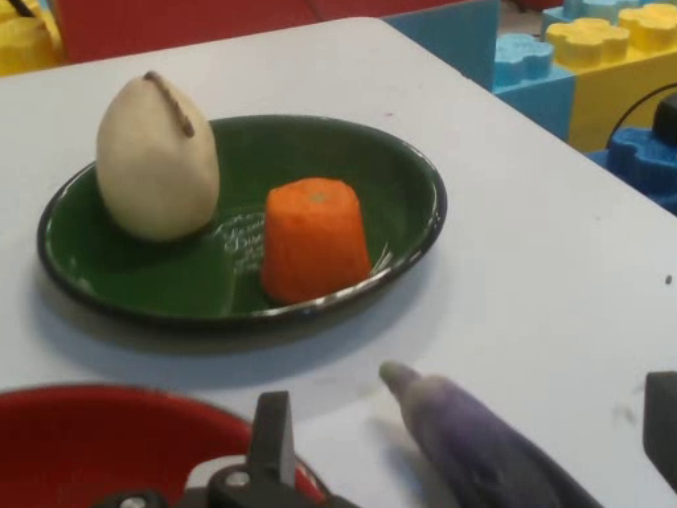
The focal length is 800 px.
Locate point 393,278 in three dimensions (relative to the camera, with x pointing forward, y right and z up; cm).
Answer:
(38.1, 2.6, -1.2)

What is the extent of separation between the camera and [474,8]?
114.2cm

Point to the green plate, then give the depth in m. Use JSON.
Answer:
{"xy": [409, 177], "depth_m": 0.471}

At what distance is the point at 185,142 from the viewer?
43.0cm

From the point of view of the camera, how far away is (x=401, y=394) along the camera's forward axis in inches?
12.66

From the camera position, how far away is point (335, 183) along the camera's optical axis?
0.42m

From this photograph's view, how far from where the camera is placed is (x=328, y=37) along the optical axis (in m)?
0.75

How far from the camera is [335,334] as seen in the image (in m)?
0.39

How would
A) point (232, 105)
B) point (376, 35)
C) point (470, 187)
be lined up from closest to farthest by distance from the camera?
point (470, 187)
point (232, 105)
point (376, 35)

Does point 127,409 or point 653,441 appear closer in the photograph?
point 653,441

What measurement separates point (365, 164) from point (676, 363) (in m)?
0.22

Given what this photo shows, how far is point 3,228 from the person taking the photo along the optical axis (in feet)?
1.60

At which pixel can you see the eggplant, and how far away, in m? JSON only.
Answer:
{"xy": [488, 449], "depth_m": 0.288}

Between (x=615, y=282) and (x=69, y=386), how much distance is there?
27.5 centimetres

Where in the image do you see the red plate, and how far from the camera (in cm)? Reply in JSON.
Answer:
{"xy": [66, 449], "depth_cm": 31.1}

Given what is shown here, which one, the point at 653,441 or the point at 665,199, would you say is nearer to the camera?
the point at 653,441

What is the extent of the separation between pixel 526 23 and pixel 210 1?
176.6cm

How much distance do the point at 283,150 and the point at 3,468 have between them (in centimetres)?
28.3

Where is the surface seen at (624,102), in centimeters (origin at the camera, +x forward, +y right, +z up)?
(135.2, 47.3, 25.1)

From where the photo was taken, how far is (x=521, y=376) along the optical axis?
0.37 metres
